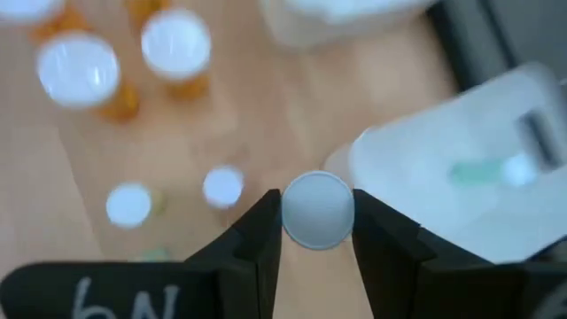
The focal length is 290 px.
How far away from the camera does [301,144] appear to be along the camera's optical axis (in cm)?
27.5

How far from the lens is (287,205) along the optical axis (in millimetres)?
94

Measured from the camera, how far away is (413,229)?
75mm

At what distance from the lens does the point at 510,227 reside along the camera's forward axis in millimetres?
255

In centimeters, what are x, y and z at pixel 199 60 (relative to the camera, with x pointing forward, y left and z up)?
(19.3, 5.7, 6.7)

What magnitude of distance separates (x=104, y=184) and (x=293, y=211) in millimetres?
202

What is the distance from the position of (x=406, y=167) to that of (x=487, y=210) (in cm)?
9.7

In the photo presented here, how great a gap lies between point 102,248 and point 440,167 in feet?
1.061

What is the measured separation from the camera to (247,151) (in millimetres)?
262

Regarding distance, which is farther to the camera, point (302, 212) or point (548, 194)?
point (548, 194)

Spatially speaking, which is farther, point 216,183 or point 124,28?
point 124,28

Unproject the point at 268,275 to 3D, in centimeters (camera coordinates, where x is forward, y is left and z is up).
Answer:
(7.8, 0.4, -3.1)

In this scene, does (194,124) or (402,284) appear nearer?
(402,284)

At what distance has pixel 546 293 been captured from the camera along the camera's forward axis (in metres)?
0.036

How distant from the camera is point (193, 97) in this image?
0.824 feet

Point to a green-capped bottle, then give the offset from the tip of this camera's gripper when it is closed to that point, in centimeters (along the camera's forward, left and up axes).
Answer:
(483,173), offset (16.5, -18.1, 0.5)

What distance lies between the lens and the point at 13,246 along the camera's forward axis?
0.691 ft

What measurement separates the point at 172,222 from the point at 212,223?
0.032 meters
